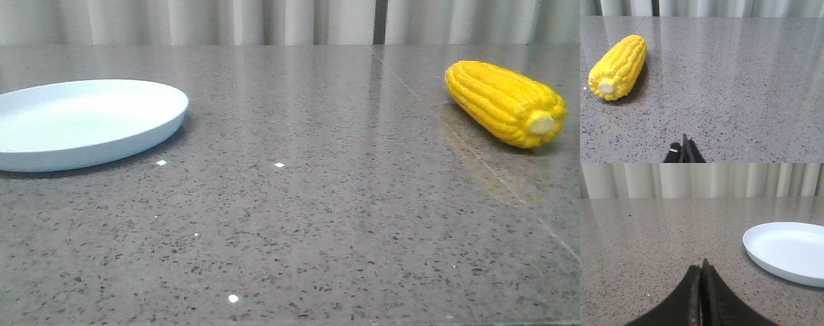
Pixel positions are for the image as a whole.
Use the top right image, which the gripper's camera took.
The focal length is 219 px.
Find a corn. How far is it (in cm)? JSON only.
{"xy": [619, 66], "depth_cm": 24.8}
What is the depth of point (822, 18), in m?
0.631
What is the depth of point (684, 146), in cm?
10.7
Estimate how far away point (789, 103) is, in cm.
26.3
